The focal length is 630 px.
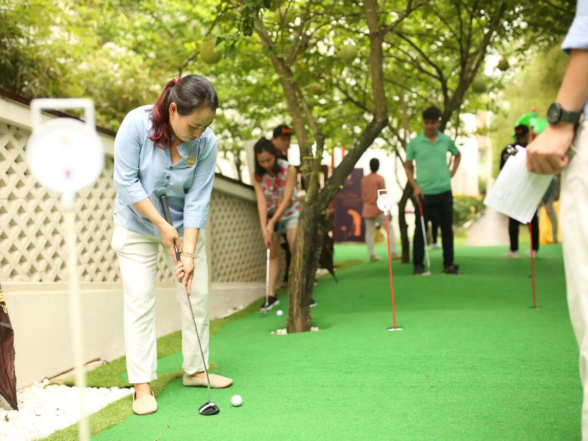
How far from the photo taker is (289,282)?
4.87m

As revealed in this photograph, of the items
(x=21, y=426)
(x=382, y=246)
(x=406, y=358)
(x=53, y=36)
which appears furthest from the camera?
(x=382, y=246)

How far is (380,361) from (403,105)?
6.08 metres

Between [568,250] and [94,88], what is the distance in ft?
22.5

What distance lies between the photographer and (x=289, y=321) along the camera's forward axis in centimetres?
482

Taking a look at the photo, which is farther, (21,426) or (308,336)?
(308,336)

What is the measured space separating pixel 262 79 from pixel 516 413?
6594mm

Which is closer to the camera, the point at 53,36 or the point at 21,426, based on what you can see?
the point at 21,426

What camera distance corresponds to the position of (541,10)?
6578mm

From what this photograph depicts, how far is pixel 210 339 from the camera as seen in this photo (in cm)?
496

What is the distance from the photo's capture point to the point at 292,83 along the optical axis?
4.90 metres

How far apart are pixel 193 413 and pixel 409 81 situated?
25.5 feet

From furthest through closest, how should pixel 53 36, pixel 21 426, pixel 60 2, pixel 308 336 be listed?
pixel 60 2 → pixel 53 36 → pixel 308 336 → pixel 21 426

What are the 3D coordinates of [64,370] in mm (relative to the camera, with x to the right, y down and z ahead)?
(-1478, 963, 4017)

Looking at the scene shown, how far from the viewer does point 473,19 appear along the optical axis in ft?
29.0

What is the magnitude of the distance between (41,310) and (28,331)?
16cm

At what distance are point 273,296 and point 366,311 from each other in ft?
3.29

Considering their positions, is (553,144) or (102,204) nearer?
(553,144)

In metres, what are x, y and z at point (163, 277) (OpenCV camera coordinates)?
(-1.16, 0.51, 5.55)

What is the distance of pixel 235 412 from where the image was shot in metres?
2.82

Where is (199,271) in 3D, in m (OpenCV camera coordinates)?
(-0.49, 0.26, 3.22)

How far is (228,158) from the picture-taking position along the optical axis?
12.1 metres

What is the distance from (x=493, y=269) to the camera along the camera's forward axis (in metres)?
7.46
